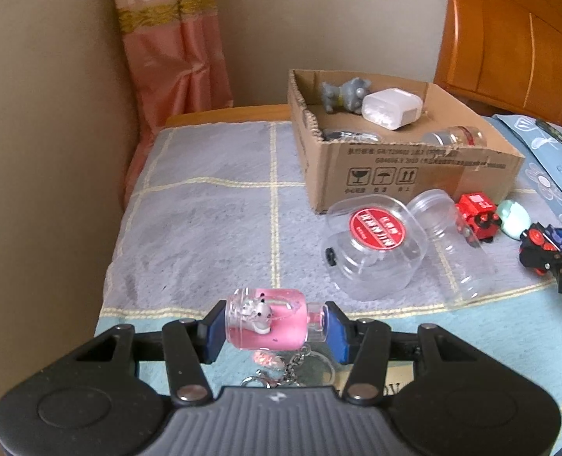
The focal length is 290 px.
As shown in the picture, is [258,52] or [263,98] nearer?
[258,52]

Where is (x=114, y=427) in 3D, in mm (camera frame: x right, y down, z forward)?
(-34, 40, 41)

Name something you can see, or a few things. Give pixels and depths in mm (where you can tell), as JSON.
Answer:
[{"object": "pink curtain", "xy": [172, 51], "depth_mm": 525}, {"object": "white case", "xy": [392, 107], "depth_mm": 359}, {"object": "cardboard box", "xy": [410, 175], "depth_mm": 247}, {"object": "grey figurine", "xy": [345, 94], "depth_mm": 386}, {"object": "small glass jar", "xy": [454, 136]}, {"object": "grey checked blanket", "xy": [211, 226], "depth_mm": 259}]

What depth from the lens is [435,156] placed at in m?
0.231

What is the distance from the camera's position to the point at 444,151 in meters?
0.229

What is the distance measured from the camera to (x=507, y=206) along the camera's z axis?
262 millimetres

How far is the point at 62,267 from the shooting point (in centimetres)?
39.1

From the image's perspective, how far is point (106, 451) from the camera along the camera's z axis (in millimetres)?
34

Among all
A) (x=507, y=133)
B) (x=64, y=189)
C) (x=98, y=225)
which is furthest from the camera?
(x=507, y=133)

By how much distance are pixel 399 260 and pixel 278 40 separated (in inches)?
34.48

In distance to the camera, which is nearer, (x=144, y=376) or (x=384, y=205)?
(x=144, y=376)

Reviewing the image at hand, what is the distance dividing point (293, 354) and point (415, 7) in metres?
1.059

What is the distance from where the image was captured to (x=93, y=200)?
497 millimetres

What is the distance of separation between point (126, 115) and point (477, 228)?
0.728 metres

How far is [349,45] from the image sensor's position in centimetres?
80.5

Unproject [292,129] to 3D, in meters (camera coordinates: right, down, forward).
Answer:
(0.015, -0.134, 0.380)

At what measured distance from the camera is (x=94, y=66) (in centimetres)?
43.5

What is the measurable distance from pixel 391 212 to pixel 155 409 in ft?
0.706
